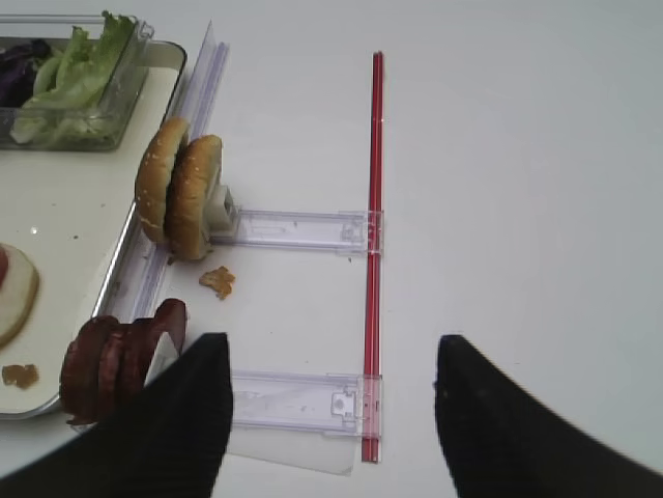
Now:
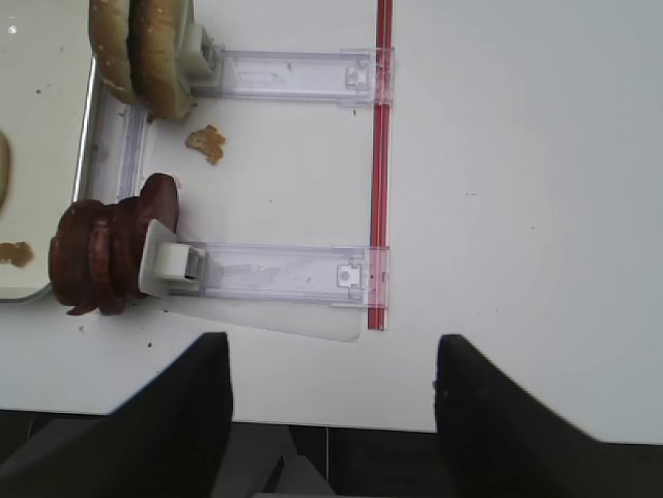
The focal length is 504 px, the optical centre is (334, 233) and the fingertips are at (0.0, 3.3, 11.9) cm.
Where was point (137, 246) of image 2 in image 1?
[145, 358]
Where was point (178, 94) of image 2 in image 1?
[200, 237]
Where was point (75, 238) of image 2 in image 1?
[91, 344]
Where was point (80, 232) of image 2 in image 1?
[97, 341]
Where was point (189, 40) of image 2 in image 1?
[215, 196]
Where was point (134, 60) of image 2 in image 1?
[169, 205]
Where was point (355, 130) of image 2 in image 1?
[350, 274]
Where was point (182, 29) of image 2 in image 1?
[212, 186]
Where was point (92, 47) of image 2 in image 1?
[136, 194]
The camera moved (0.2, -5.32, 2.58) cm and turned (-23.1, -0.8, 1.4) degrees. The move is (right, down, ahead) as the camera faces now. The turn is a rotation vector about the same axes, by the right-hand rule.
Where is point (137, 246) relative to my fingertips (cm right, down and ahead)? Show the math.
In image 1: (145, 358)
Lens distortion: small
Corrected for the turn = (145, 358) rotated by (23.1, 0.8, -1.4) degrees = (157, 156)
Shift in y = 156 - 246 = -90 px
Pixels from centre = 156 - 233 = -77 px
Depth = (focal length · move down - pixels from centre · move ahead) / shift = (504 · (-5.32) - (-77) · 2.58) / (-90) = (-2681.28 - (-198.66)) / (-90) = -2482.62 / (-90) = 27.6 cm
Right of the camera = (x - centre x) · depth / focal length = (137 - 334) · 27.6 / 504 = -10.8 cm
Down from the camera = (y - centre y) · depth / focal length = (246 - 233) · 27.6 / 504 = 0.7 cm
Offset = (right, down, depth) - fingertips = (-10.8, 0.7, 27.6) - (0.0, 3.3, 11.9) = (-10.8, -2.6, 15.7) cm
Between the fingers? no
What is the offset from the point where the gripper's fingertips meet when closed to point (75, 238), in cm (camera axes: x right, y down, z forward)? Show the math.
In image 1: (91, 344)
Lens distortion: small
Corrected for the turn = (91, 344) rotated by (23.1, 0.8, -1.4) degrees = (102, 144)
Shift in y = 144 - 238 = -94 px
Pixels from centre = 144 - 233 = -89 px
Depth = (focal length · move down - pixels from centre · move ahead) / shift = (504 · (-5.32) - (-89) · 2.58) / (-94) = (-2681.28 - (-229.62)) / (-94) = -2451.66 / (-94) = 26.1 cm
Right of the camera = (x - centre x) · depth / focal length = (75 - 334) · 26.1 / 504 = -13.4 cm
Down from the camera = (y - centre y) · depth / focal length = (238 - 233) · 26.1 / 504 = 0.3 cm
Offset = (right, down, depth) - fingertips = (-13.4, 0.3, 26.1) - (0.0, 3.3, 11.9) = (-13.4, -3.0, 14.2) cm
Between the fingers? no
